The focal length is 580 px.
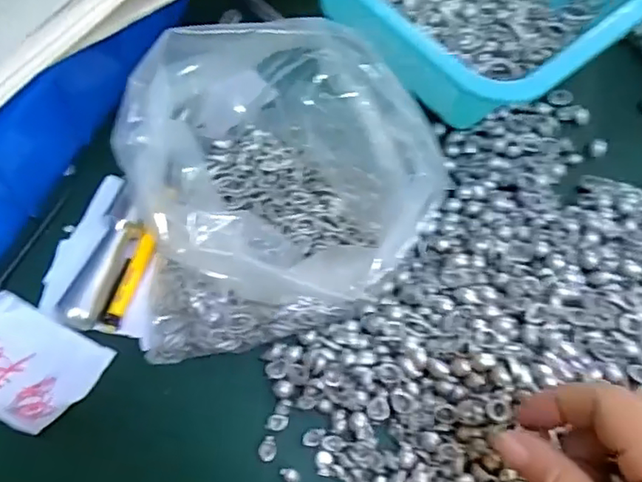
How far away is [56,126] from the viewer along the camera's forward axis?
12.64 inches

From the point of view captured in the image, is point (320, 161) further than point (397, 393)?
Yes

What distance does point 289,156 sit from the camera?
1.085ft

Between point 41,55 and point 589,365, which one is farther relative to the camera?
point 589,365

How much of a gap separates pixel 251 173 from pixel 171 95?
2.38 inches

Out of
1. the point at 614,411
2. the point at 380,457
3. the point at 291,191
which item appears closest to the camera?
the point at 614,411

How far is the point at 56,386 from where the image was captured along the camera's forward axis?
11.41 inches

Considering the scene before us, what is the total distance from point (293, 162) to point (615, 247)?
19.2cm

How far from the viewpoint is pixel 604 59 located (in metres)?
0.432

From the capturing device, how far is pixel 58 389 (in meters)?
0.289

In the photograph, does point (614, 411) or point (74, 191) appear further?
point (74, 191)

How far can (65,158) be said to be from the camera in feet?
1.113

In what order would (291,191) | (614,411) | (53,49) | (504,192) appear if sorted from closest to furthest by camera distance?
(614,411) < (53,49) < (291,191) < (504,192)

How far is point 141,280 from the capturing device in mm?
317

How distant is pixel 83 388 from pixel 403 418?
0.164 metres

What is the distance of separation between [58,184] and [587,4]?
1.278 ft

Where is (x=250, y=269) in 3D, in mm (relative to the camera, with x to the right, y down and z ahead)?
(-37, 15, 304)

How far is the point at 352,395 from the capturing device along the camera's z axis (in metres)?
0.303

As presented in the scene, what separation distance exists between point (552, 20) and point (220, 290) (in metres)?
0.309

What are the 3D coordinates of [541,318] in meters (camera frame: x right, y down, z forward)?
(0.116, 0.041, 0.315)

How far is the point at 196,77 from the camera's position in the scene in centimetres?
29.6

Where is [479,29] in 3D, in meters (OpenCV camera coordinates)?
(0.110, -0.148, 0.413)

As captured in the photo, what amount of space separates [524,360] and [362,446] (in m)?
0.094
